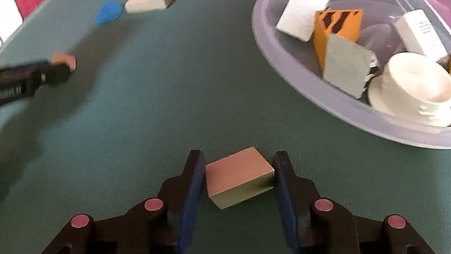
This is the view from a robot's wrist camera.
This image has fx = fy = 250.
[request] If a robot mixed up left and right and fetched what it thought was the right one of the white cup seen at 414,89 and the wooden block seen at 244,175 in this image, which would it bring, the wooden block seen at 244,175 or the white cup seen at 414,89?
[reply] the wooden block
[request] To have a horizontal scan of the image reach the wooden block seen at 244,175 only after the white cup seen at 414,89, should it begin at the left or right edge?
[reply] right
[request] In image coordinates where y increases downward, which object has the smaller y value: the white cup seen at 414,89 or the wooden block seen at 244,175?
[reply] the white cup
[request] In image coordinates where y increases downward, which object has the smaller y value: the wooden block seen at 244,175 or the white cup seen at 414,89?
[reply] the white cup
